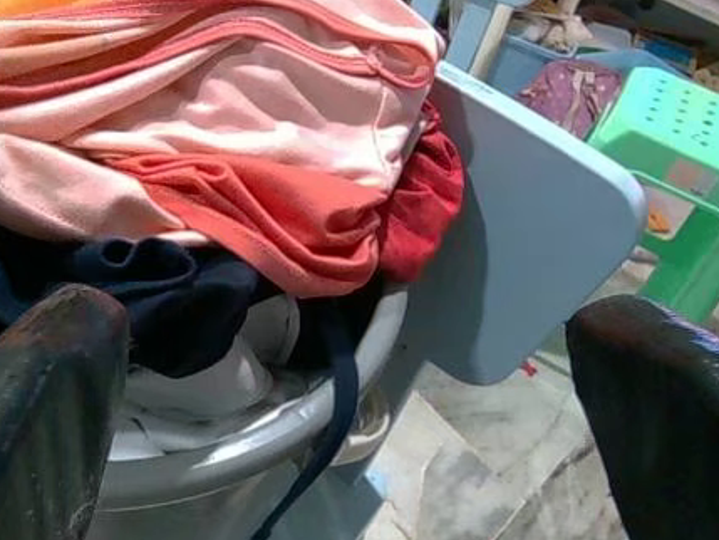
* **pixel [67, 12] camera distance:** 28.6cm.
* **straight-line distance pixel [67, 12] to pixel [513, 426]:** 96.6cm.
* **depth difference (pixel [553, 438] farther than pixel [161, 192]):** 84.0cm.
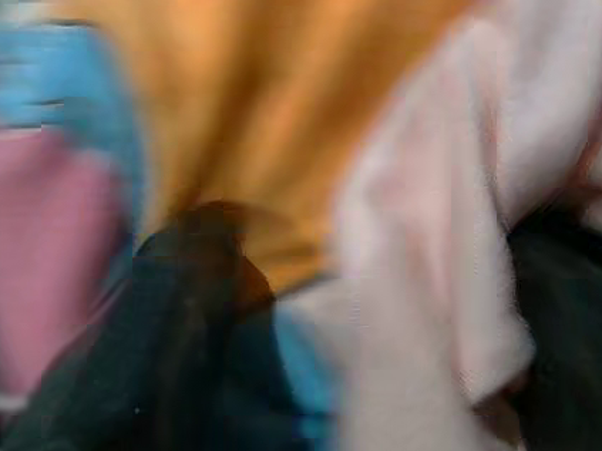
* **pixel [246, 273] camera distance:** 10.3cm.
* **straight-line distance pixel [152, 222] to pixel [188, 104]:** 2.3cm.
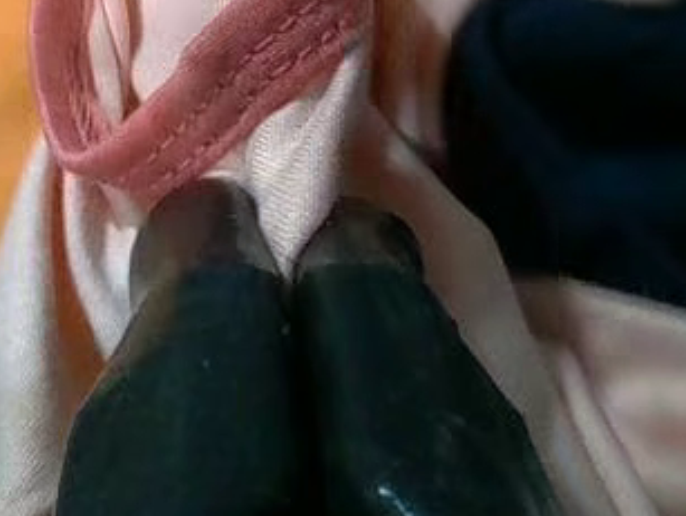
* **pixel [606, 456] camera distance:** 11.9cm.
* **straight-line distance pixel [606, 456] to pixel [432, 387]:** 6.2cm.
